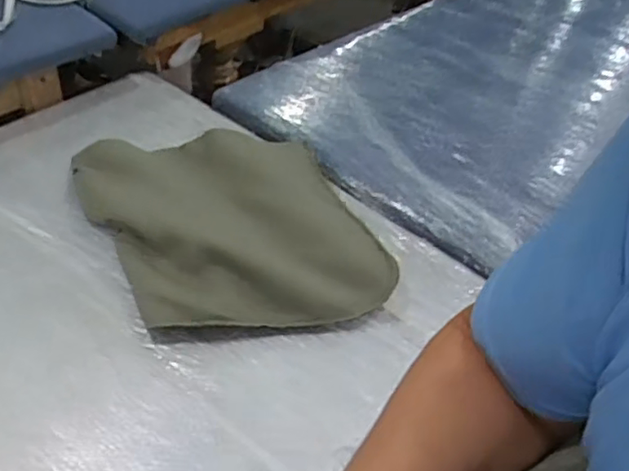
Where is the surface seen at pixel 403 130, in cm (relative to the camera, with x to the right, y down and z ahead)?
(18.1, -21.4, 129.3)

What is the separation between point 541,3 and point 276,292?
1.158 metres

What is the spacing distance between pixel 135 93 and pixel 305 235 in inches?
21.64

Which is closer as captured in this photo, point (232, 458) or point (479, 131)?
point (232, 458)

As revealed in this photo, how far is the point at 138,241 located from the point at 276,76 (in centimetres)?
67.4

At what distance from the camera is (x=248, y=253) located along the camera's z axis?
3.126ft

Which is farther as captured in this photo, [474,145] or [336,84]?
[336,84]

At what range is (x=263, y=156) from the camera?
1.166 metres

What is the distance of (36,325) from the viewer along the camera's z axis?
87.7 cm

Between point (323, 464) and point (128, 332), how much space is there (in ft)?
1.081

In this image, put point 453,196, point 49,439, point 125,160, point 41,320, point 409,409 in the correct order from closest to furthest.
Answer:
point 409,409 → point 49,439 → point 41,320 → point 125,160 → point 453,196

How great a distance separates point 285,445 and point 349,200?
1.598 feet

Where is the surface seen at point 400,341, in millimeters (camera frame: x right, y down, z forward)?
(127, 159, 941)

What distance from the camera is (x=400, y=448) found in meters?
0.358

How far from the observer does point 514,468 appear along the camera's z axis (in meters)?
0.378

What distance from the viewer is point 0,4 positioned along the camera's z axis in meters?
1.168

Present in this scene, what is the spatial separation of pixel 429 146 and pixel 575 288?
38.44 inches

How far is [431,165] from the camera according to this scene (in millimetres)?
1245

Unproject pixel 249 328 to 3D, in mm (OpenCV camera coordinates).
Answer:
(-95, 136, 909)

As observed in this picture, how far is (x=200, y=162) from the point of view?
1100mm

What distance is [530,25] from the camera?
154.0 cm

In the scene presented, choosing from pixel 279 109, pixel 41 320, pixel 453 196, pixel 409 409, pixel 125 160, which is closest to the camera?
pixel 409 409

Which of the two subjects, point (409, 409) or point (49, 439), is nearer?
point (409, 409)
